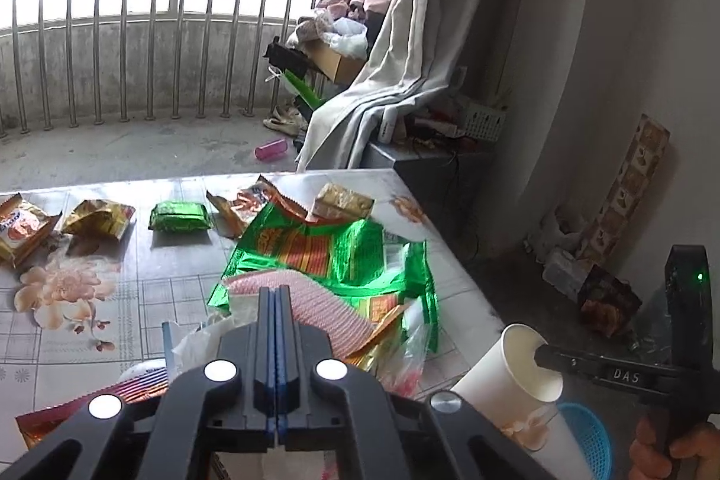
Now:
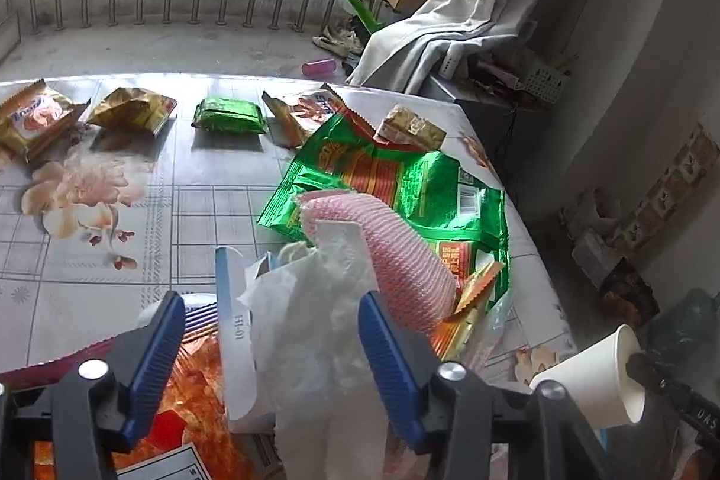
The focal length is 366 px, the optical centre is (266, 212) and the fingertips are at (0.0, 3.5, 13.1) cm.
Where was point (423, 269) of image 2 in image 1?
[331, 321]
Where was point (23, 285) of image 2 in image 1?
[24, 368]
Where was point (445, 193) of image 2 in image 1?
[372, 255]
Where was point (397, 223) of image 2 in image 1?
[311, 289]
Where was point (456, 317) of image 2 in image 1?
[358, 353]
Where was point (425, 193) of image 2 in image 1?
[353, 258]
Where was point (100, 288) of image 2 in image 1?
[87, 367]
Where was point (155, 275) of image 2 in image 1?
[130, 353]
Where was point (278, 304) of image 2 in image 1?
[197, 353]
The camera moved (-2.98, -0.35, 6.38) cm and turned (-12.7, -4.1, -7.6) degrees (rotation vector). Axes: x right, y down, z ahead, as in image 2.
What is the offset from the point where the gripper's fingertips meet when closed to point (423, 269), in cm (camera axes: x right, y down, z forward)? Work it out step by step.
In image 1: (331, 321)
Lens distortion: too large to triangulate
Depth: about 18.0 cm
Right of the camera: about 8.3 cm
Down from the camera: about 3.0 cm
Offset = (right, down, depth) - fingertips = (8.3, 3.0, 18.0) - (0.0, 3.5, 13.1) = (8.3, -0.5, 4.9) cm
Would closing now pinch that exact spot? no
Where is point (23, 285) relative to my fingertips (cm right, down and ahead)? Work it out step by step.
In image 1: (24, 368)
Lens distortion: too large to triangulate
Depth: about 21.9 cm
Right of the camera: about -17.6 cm
Down from the camera: about 5.3 cm
Offset = (right, down, depth) - fingertips = (-17.6, 5.3, 21.9) - (0.0, 3.5, 13.1) = (-17.6, 1.8, 8.8) cm
Would closing now pinch that exact spot? no
